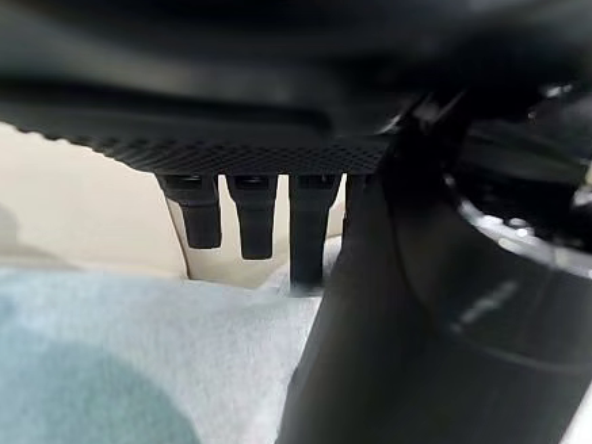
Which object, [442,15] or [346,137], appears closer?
[442,15]

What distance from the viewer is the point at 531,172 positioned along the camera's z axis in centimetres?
6.1

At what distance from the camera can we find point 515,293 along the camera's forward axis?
5.3cm

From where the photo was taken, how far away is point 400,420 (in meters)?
0.066

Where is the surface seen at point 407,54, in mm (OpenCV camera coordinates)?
(14, -20, 50)

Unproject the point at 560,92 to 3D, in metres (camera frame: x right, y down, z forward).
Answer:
(0.035, -0.017, 0.054)

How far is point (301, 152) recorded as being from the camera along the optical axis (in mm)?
80

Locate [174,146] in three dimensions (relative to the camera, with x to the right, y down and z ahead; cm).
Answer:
(-2.3, -1.4, 7.6)

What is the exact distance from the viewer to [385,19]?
0.152 ft

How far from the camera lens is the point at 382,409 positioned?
0.222ft

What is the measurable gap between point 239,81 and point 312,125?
0.014 meters

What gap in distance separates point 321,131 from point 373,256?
0.071 ft

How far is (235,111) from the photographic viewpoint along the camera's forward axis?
60mm

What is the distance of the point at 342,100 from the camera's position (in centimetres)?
5.7

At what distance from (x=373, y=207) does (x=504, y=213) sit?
0.063 ft

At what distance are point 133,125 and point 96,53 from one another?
0.55 inches

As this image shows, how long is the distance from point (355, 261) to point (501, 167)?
0.027m

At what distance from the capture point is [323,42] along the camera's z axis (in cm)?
4.8

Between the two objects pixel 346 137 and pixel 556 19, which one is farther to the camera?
pixel 346 137
